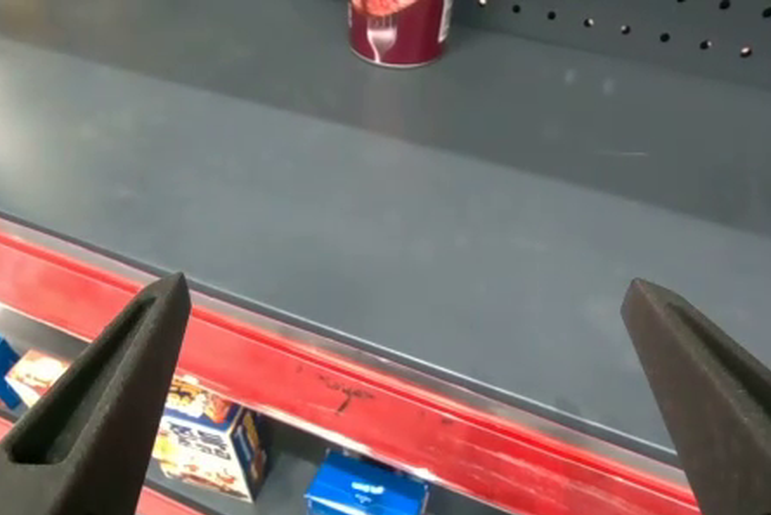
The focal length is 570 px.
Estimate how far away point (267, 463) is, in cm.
59.4
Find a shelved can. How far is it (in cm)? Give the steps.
Pixel: (399, 26)
Opposite edges: (349, 33), (447, 33)
Size in pixels = 447 - 349 = 98 px
Actual size ≈ 7.1 cm
Depth = focal length × actual size / size in pixels = 570 × 7.1 / 98 = 41.3 cm
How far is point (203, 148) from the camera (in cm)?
34.8
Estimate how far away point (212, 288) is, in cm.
27.7
